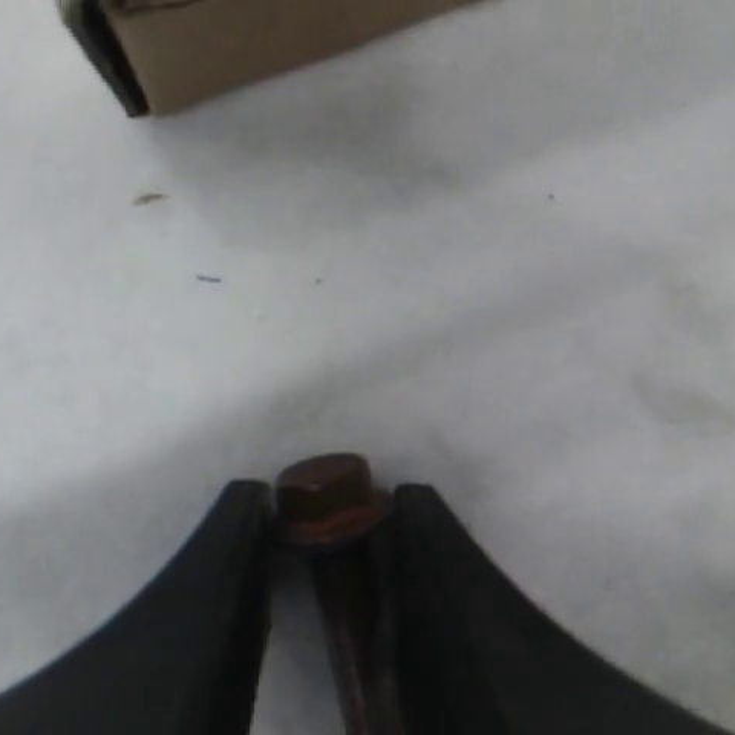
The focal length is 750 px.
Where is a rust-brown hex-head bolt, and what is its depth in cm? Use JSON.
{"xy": [329, 504], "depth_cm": 10.8}
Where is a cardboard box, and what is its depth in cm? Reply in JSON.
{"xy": [166, 54], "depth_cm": 10.1}
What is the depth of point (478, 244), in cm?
13.1
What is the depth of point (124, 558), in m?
0.13
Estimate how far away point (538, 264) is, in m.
0.13
